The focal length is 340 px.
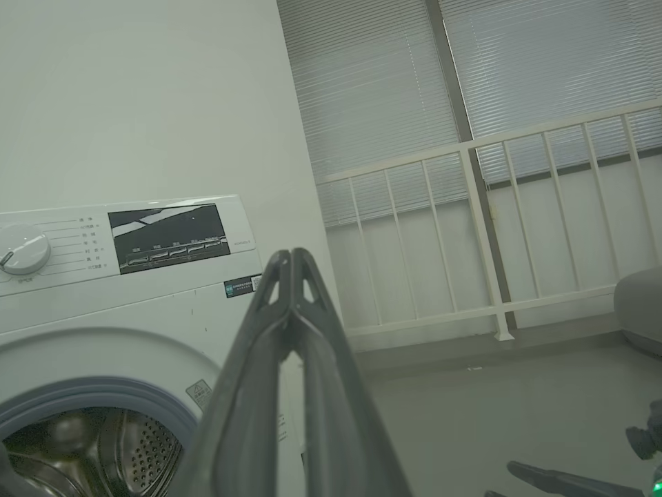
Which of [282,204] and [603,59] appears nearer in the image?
[282,204]

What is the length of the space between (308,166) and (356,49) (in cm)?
85.8

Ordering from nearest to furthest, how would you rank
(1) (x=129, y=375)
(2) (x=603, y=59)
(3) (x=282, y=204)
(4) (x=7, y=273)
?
(4) (x=7, y=273), (1) (x=129, y=375), (3) (x=282, y=204), (2) (x=603, y=59)

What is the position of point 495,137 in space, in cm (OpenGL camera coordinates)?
(77.8, 53.3, -166.9)

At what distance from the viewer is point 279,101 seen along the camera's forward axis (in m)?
1.22

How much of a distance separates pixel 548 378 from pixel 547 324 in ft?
1.70

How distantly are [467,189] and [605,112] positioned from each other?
67.0cm

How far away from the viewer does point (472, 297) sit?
1.90 meters

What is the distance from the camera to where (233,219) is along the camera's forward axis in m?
0.51

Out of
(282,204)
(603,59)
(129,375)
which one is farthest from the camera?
(603,59)

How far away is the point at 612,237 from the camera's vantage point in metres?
1.71

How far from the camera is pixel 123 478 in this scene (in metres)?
0.69

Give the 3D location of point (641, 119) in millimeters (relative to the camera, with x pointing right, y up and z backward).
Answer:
(1422, 590, -1607)

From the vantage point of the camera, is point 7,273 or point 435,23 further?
point 435,23

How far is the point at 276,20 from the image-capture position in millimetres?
1270

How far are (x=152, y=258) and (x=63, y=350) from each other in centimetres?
14.4

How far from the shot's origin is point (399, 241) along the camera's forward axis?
6.239 feet

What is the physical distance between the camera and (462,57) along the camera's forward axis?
1.69 meters

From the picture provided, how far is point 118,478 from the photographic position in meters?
0.68

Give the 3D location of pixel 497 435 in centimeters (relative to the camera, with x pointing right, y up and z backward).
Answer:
(52.4, -59.3, -112.6)

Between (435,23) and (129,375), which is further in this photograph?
(435,23)

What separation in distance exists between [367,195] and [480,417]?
1131 millimetres

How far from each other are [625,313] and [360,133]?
55.35 inches
